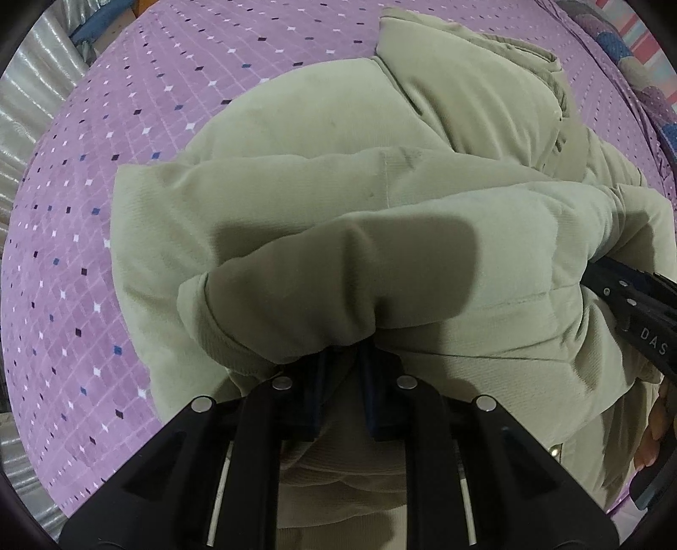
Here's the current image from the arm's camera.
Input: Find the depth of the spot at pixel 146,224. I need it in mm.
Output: 101
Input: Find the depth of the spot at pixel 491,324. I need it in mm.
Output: 104
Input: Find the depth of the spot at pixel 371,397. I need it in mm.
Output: 75
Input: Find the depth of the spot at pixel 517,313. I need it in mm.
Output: 104
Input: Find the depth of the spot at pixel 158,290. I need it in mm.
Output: 102
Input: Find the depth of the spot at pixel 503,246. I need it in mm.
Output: 100
